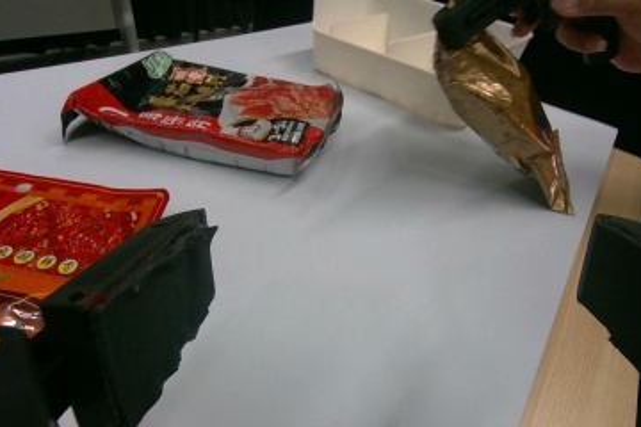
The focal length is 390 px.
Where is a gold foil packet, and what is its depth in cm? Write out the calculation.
Location: (483, 79)
Endpoints: (489, 143), (537, 95)
Apparent span = sqrt((537 - 489)^2 + (143 - 95)^2) = 68 px
Real span: about 5.0 cm
Distance from the camera = focal length * real span / apparent span = 390 * 5.0 / 68 = 28.7 cm
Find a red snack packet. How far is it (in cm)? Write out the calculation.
Location: (214, 114)
Endpoints: (78, 90), (334, 131)
Apparent span = sqrt((334 - 78)^2 + (131 - 90)^2) = 259 px
Real span: about 19.4 cm
Distance from the camera = focal length * real span / apparent span = 390 * 19.4 / 259 = 29.2 cm
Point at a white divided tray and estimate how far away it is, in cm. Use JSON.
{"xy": [374, 34], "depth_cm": 51.3}
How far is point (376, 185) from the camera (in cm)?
31.3
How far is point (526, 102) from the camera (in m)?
0.291
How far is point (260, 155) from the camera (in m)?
0.277
